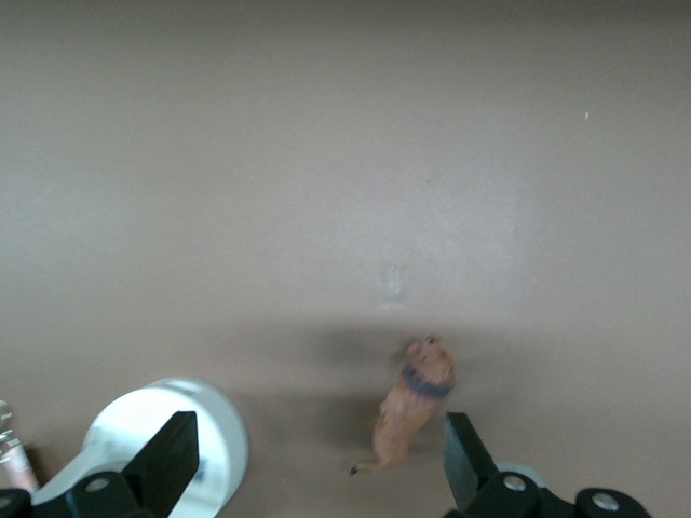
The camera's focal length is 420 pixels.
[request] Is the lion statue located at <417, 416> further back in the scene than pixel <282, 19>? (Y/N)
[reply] N
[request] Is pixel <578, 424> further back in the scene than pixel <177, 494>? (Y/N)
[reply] Y
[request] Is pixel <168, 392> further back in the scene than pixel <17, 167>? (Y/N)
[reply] N
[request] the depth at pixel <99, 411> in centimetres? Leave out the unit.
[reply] 35.5
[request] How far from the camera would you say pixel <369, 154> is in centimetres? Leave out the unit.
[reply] 32.8
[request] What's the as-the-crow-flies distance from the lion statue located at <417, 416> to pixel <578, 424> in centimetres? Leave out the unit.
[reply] 12.6
